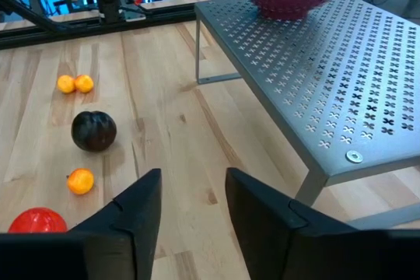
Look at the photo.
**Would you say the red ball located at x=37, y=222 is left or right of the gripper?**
left

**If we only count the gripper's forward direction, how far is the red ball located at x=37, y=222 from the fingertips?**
106 millimeters ahead.

